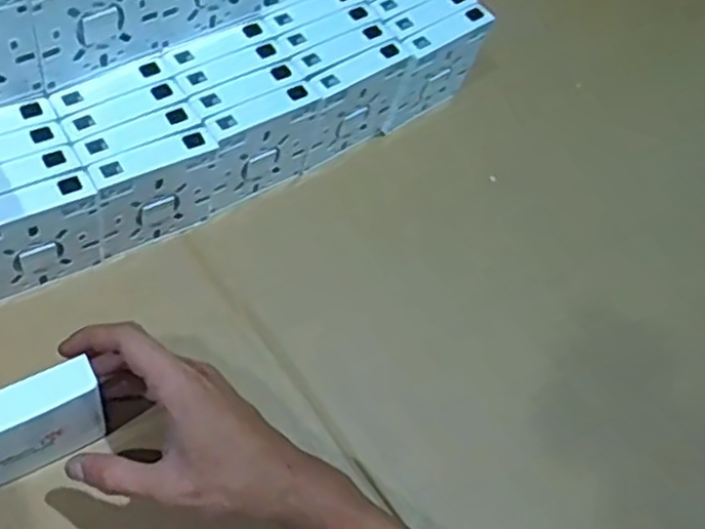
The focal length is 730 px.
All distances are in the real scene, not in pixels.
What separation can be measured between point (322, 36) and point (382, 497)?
1.083ft

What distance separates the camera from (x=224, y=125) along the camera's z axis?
489 millimetres

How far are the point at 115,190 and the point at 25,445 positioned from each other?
16.4cm

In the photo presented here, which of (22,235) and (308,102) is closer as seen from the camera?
(22,235)

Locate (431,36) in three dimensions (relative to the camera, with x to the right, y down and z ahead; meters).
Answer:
(0.057, -0.171, 0.575)

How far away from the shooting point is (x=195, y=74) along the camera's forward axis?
50.2 cm

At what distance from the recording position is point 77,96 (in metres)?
0.466

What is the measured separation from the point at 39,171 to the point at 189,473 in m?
0.206

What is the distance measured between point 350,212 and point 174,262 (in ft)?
0.658

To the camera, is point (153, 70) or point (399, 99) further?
point (399, 99)

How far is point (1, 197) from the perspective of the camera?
16.26 inches

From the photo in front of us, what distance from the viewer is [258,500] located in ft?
1.223

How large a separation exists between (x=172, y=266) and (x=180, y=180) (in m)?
0.067

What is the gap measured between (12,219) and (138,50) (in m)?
0.152

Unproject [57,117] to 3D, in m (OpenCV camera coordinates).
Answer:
(-0.190, -0.095, 0.453)

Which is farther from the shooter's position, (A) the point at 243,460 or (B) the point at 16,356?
(B) the point at 16,356

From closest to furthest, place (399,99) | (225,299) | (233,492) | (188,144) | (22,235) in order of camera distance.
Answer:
(233,492)
(22,235)
(188,144)
(225,299)
(399,99)

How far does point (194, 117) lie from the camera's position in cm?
48.1

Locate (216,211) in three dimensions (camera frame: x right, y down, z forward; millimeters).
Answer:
(-103, -40, 543)

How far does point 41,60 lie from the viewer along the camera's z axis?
17.26 inches

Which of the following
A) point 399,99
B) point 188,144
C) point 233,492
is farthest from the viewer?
point 399,99

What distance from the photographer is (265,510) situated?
373mm

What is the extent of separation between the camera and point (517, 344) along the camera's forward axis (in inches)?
22.57
